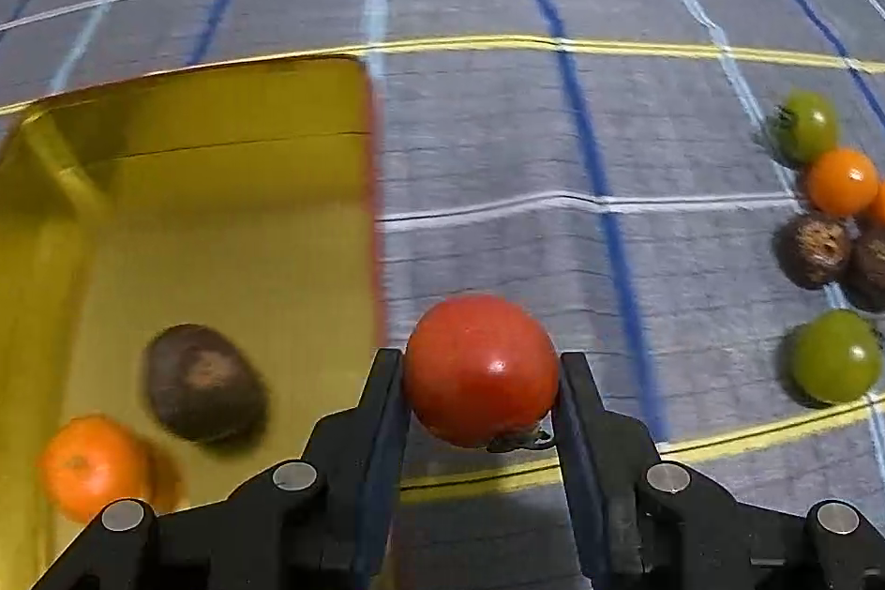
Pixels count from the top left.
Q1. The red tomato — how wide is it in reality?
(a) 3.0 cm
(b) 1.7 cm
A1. (a) 3.0 cm

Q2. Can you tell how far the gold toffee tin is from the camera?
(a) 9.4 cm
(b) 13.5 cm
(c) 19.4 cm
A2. (c) 19.4 cm

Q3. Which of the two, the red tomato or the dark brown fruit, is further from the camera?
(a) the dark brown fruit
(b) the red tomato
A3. (a) the dark brown fruit

